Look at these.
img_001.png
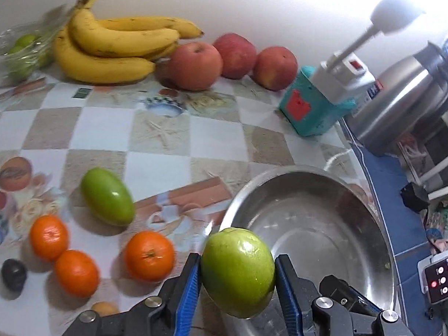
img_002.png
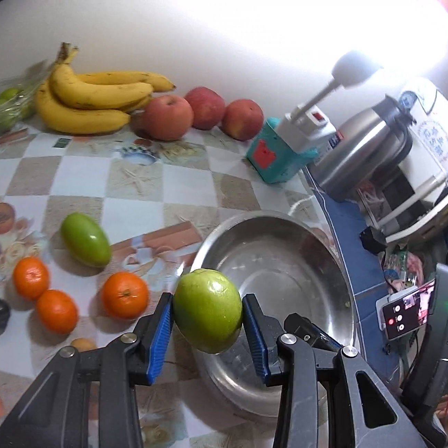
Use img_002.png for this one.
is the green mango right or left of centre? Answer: left
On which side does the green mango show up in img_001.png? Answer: left
